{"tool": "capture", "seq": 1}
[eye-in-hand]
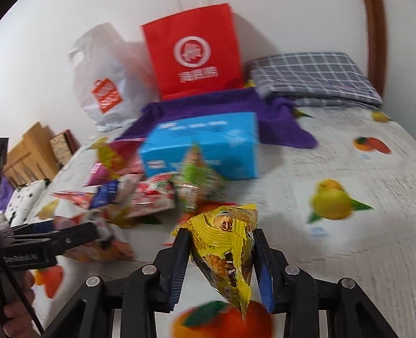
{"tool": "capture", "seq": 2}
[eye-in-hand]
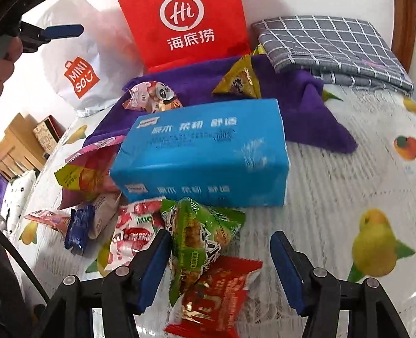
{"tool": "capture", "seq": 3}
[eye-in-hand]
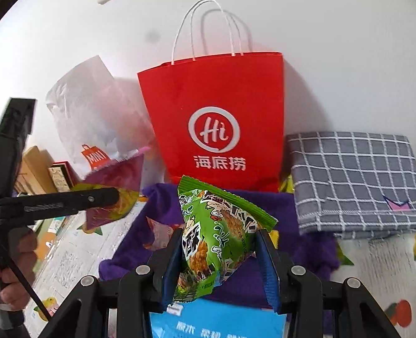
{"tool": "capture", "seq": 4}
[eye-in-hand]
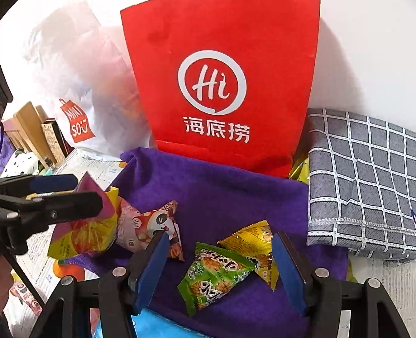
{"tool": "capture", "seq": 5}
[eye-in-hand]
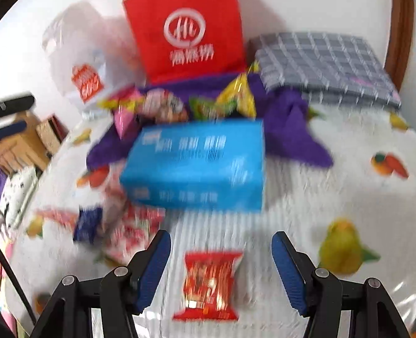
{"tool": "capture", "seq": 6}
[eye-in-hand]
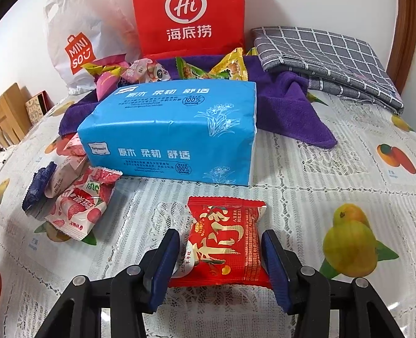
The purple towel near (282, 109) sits 185 mm from the camera.
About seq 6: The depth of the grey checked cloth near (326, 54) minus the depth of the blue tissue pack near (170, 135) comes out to 184 mm.
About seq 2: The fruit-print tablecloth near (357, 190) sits 145 mm from the camera.
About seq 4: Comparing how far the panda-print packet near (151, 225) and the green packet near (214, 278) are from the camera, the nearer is the green packet.
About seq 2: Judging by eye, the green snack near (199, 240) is 110 mm from the camera.
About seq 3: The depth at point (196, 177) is 387 mm.
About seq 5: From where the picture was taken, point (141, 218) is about 202 mm away.
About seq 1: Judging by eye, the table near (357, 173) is 204 mm from the camera.
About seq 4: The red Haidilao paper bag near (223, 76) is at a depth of 195 mm.
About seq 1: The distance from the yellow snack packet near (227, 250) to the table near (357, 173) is 229 mm.
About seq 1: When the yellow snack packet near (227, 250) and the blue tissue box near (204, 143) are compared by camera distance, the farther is the blue tissue box.
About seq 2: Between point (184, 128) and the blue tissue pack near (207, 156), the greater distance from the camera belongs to point (184, 128).
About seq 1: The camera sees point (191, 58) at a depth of 430 mm.
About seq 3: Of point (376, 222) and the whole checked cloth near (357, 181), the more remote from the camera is the whole checked cloth near (357, 181).
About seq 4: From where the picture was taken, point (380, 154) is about 222 mm away.
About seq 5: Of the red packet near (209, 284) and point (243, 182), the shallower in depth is the red packet near (209, 284).
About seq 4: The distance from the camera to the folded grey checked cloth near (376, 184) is 197 mm.
